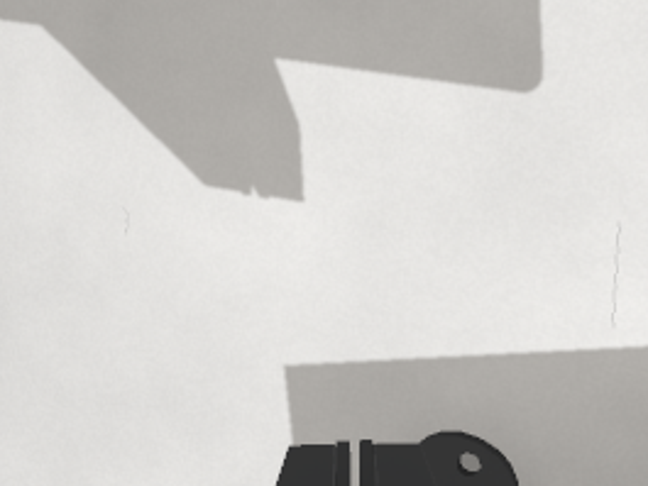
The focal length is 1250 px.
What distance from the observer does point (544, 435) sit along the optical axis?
0.209 metres

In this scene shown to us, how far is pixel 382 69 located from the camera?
0.690 feet

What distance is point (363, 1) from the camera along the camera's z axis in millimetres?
210

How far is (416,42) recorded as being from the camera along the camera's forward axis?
0.683ft

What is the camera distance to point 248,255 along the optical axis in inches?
8.73

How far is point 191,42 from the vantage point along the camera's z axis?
0.220m

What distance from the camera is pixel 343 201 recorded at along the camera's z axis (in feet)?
0.706

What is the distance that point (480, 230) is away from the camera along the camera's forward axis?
0.684 feet
